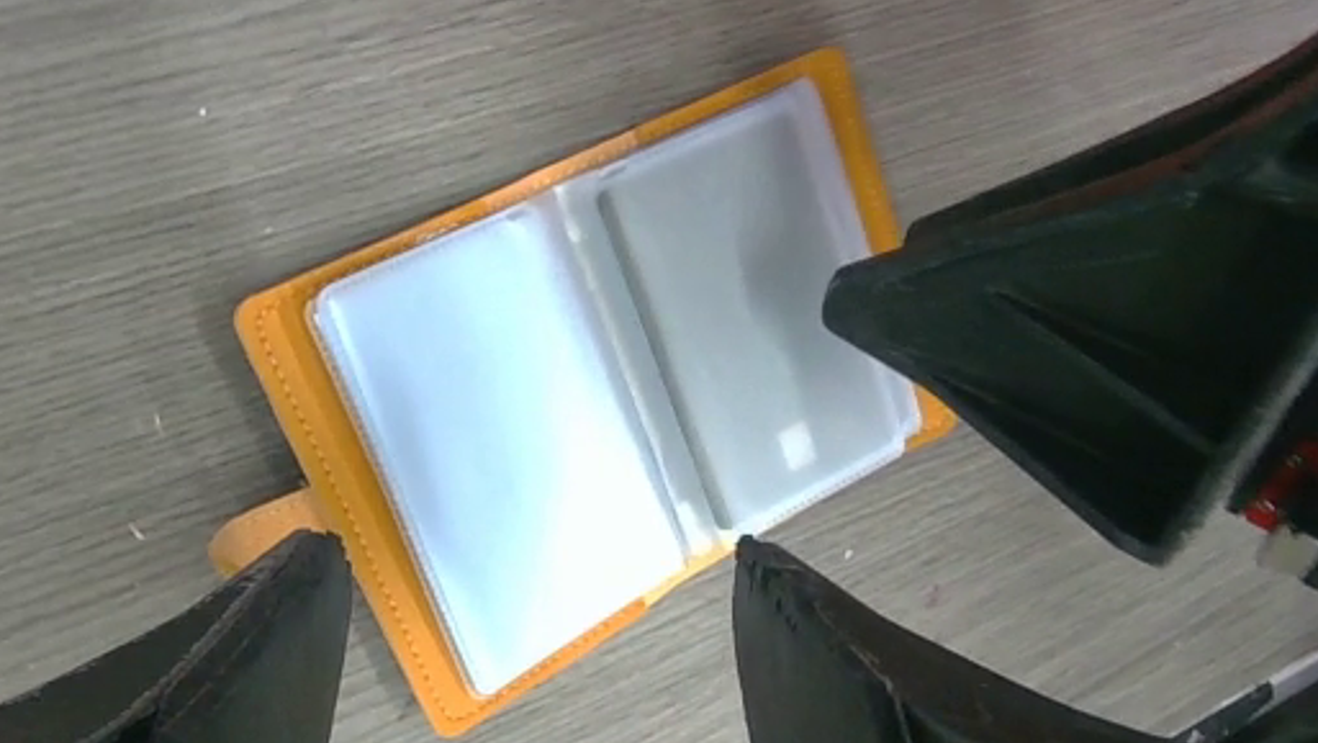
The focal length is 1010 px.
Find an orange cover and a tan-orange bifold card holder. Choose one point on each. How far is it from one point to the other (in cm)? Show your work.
Orange cover: at (342, 502), depth ≈ 20.5 cm
Tan-orange bifold card holder: at (571, 384), depth ≈ 22.2 cm
Offset in the image plane ≈ 5.3 cm
Depth offset = 22.2 − 20.5 = 1.7 cm
Total distance = √(offset in the image plane² + depth offset²) = √(5.3² + 1.7²) = 5.6 cm
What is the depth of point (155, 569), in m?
0.206
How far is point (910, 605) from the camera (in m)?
0.280
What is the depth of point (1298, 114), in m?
0.127
